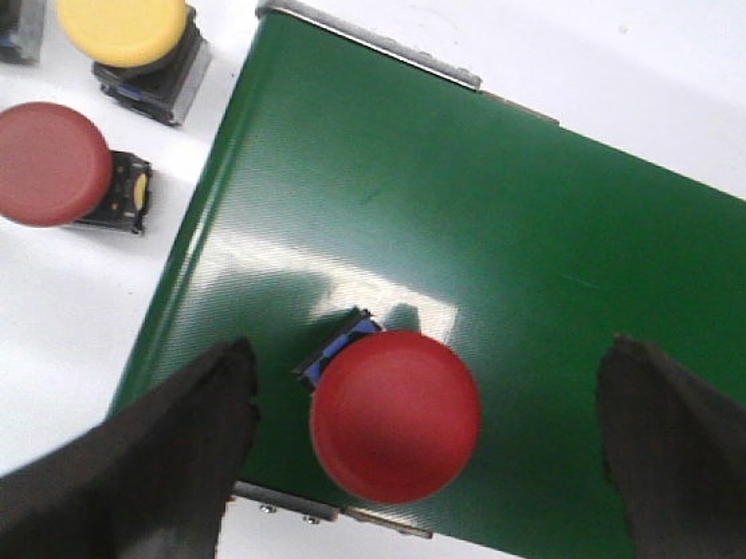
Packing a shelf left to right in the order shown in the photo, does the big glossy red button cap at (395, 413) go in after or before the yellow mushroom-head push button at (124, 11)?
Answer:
after
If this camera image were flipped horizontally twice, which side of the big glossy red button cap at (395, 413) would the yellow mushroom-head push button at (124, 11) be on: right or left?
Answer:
left
